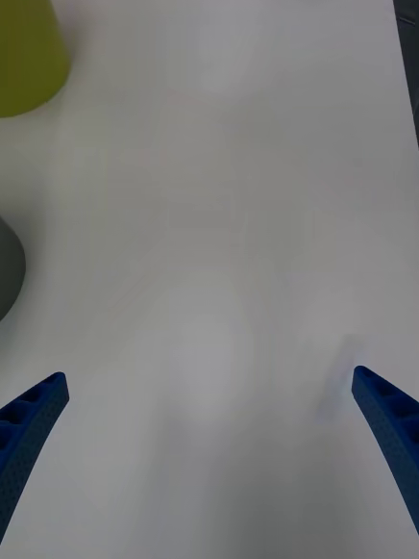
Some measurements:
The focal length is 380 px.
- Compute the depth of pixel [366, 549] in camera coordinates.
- Looking through the camera, pixel [366, 549] is about 31 centimetres away.
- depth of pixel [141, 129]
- In this image, the depth of pixel [141, 129] is roughly 45 centimetres.
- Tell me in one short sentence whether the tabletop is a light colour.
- Yes, the tabletop is a light colour.
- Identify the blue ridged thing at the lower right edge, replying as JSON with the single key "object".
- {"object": "gripper finger"}
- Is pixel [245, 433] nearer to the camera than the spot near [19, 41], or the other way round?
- In this photo, of the spot near [19, 41] and pixel [245, 433], the one closer to the camera is pixel [245, 433].
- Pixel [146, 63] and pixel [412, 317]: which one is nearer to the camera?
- Comparing pixel [146, 63] with pixel [412, 317], the nearer to the camera is pixel [412, 317].
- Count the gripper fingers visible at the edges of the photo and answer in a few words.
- Two gripper fingers.
